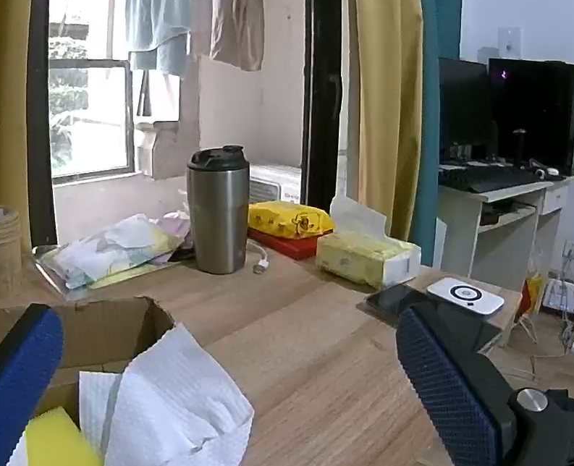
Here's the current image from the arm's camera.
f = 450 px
* **further back: the tissue pack at <367, 257> or pixel <279, 448>:** the tissue pack at <367, 257>
* **distance from camera to the yellow sponge at <59, 464>:** 0.229 meters
* **pixel <331, 57> camera distance:** 1.204 meters
* **sensor-to-steel tumbler at <218, 210> distance:** 0.595 meters
* **the white cloth at <171, 417> depth:** 0.274 meters
* **distance the white cloth at <171, 417> to the tissue pack at <367, 257>:** 0.359 meters
